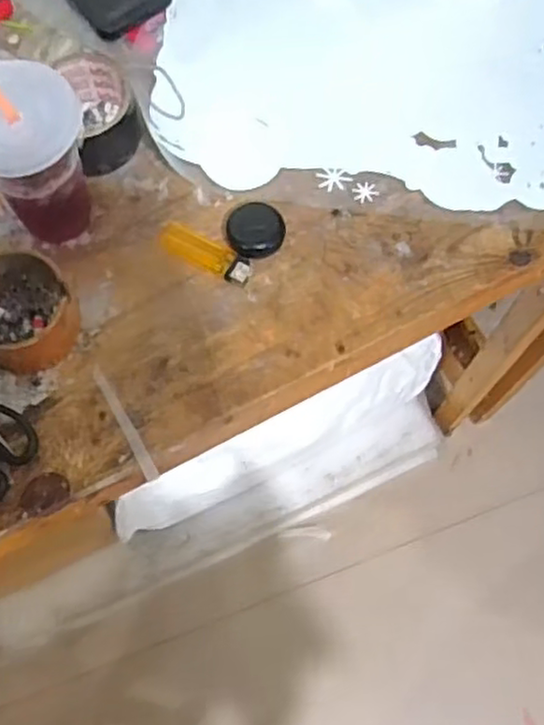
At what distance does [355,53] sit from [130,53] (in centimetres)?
19.9

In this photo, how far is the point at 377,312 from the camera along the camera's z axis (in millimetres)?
554

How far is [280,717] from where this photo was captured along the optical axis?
1.08 m

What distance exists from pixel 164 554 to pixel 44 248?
0.67 m

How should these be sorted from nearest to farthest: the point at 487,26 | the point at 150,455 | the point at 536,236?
the point at 150,455
the point at 536,236
the point at 487,26

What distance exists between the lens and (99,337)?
550 millimetres

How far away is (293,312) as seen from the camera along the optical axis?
0.56 m

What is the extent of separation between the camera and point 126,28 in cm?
63.9

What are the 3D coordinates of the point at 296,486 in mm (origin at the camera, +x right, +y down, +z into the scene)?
(42, 220, 1156)

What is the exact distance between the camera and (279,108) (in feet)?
2.06

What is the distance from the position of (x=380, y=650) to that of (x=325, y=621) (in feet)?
0.34

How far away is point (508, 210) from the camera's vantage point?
1.951 feet

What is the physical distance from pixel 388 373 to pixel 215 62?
60.2 centimetres

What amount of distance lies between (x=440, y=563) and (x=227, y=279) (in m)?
0.78

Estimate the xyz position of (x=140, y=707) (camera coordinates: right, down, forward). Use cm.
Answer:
(-22.6, 59.2, 106.6)

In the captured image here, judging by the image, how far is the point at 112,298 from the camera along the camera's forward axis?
0.56 m

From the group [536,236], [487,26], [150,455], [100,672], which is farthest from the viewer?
[100,672]

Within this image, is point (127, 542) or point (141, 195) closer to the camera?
point (141, 195)

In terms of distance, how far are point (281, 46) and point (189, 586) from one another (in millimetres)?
829

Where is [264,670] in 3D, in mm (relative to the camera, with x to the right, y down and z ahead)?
(-14, 540, 1106)

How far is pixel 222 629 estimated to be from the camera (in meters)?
1.13

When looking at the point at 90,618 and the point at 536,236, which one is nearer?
the point at 536,236

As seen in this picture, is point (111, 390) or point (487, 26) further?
point (487, 26)
